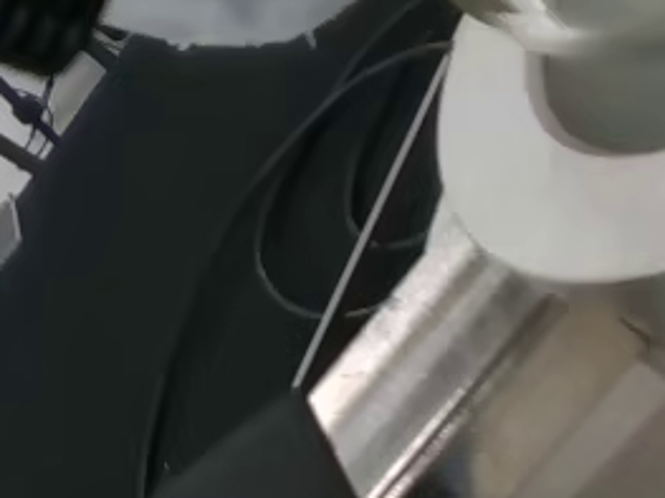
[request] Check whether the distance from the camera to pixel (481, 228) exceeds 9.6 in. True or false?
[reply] False.
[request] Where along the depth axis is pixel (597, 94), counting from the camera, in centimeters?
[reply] 15.7 cm.
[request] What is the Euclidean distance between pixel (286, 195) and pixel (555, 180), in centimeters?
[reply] 31.3 cm.
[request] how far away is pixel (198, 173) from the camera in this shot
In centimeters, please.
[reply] 52.4 cm.
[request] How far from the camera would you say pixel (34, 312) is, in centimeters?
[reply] 57.1 cm.
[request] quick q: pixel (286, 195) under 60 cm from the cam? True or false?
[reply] True.
